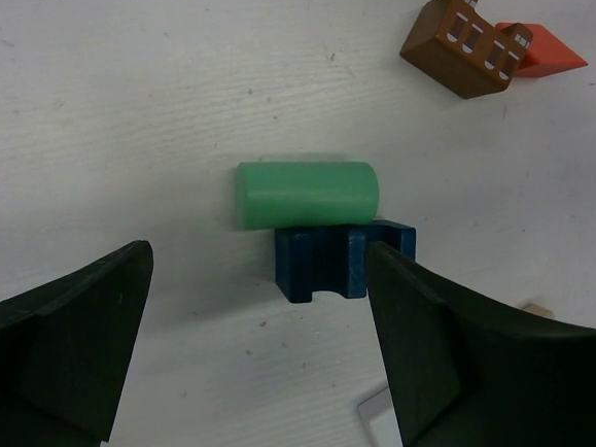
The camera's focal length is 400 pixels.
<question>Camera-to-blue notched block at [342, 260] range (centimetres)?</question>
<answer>17.5 centimeters</answer>
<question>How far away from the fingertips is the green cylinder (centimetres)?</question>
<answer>4.0 centimeters</answer>
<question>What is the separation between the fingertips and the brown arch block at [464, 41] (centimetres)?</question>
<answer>13.5 centimeters</answer>
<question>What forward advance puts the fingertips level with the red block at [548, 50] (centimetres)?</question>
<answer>10.4 centimeters</answer>
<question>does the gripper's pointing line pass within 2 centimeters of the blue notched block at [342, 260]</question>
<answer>no</answer>
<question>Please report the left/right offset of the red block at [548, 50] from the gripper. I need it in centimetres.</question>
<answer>right by 14.2 centimeters</answer>
